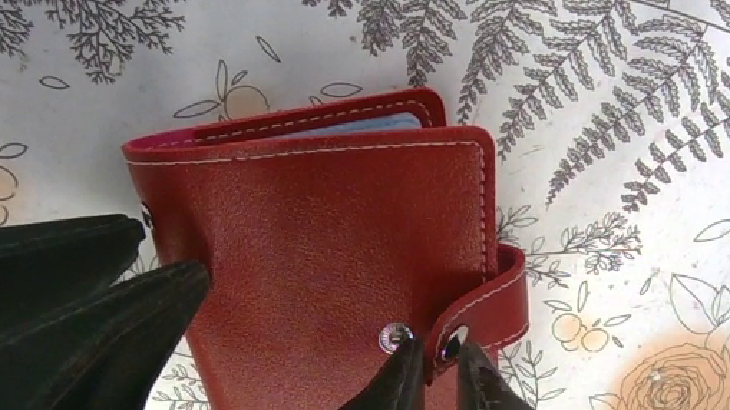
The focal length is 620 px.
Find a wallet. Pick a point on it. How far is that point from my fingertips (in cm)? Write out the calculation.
Where the fingertips would meet: pixel (439, 356), depth ≈ 14.9 cm
Wallet: pixel (324, 201), depth ≈ 13.6 cm
Ahead = object depth − fingertip depth = 13.6 − 14.9 = -1.3 cm
Right of the fingertips ≈ -2.5 cm
Down from the fingertips ≈ -3.5 cm
Straight-line distance = √(ahead² + right² + down²) = √((-1.3)² + (-2.5)² + (-3.5)²) = 4.5 cm
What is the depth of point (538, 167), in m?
0.159
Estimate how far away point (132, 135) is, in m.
0.142
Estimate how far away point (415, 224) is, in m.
0.140
